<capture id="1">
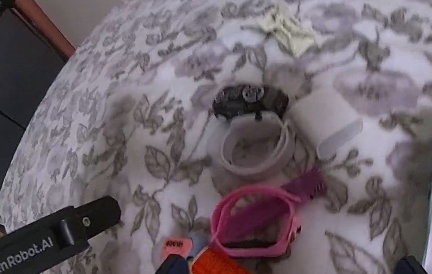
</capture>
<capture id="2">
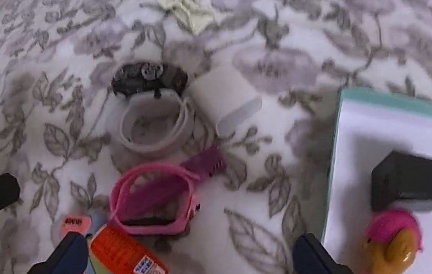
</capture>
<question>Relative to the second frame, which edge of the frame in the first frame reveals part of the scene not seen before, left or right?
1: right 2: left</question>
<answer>2</answer>
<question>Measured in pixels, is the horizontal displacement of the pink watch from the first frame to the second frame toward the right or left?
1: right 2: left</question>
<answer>2</answer>
